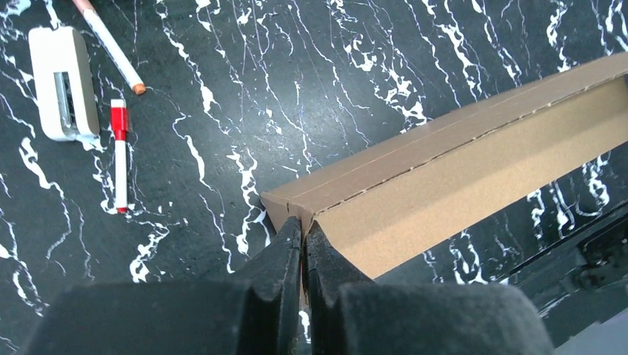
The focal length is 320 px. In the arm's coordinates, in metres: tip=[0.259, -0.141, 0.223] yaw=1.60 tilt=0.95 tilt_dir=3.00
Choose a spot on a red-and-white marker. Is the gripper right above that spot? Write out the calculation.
Red-and-white marker: pixel (118, 103)
Where the gripper would land: (261, 206)
Error right in the picture ≈ -0.143 m
Error up in the picture ≈ 0.102 m
Picture right, in the arm's axes = (cos(yaw), sin(yaw)) = (cos(1.60), sin(1.60)) = (-0.029, 1.000)
Picture up, in the arm's axes = (-sin(yaw), cos(yaw)) = (-1.000, -0.029)
Move = error right × picture right + error up × picture up = -0.143 × (-0.029, 1.000) + 0.102 × (-1.000, -0.029) = (-0.098, -0.146) m
Target = tip + move = (0.259, -0.141) + (-0.098, -0.146) = (0.161, -0.287) m
Distance to move = √((-0.098)² + (-0.146)²) = 0.176 m
Lined up (within 0.02 m)? 0.176 ≥ 0.02, so no
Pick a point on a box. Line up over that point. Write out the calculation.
Box: pixel (391, 200)
Where the gripper would land: (261, 206)
Error right in the picture ≈ 0.056 m
Error up in the picture ≈ 0.008 m
Picture right, in the arm's axes = (cos(yaw), sin(yaw)) = (cos(1.60), sin(1.60)) = (-0.029, 1.000)
Picture up, in the arm's axes = (-sin(yaw), cos(yaw)) = (-1.000, -0.029)
Move = error right × picture right + error up × picture up = 0.056 × (-0.029, 1.000) + 0.008 × (-1.000, -0.029) = (-0.010, 0.056) m
Target = tip + move = (0.259, -0.141) + (-0.010, 0.056) = (0.249, -0.085) m
Distance to move = √((-0.010)² + 0.056²) = 0.057 m
Lined up already (within 0.02 m)? 0.057 ≥ 0.02, so no
